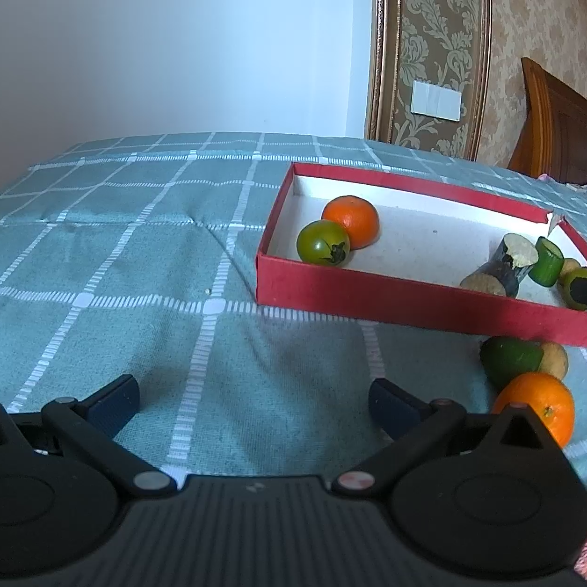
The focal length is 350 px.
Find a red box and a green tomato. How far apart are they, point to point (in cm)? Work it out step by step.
Red box: pixel (389, 284), depth ≈ 17.6 cm
Green tomato: pixel (322, 241), depth ≈ 21.5 cm
Gap across the image ≈ 4.0 cm
Depth gap = 21.5 − 17.6 = 3.9 cm
Distance = √(gap across the image² + depth gap²) = √(4.0² + 3.9²) = 5.6 cm
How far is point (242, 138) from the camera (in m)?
0.554
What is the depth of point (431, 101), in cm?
73.3
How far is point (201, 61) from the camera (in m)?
0.692
